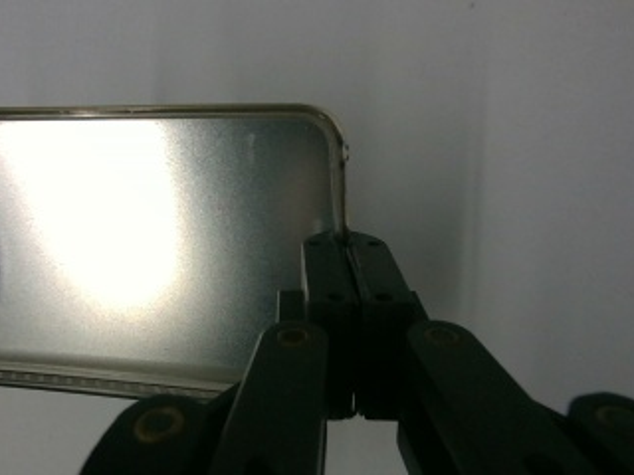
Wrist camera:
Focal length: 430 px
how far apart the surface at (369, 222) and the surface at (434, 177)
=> 0.030 metres
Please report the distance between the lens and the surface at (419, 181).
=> 0.160 metres
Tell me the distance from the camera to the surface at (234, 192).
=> 0.100 metres
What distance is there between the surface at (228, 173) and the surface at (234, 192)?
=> 0.005 metres
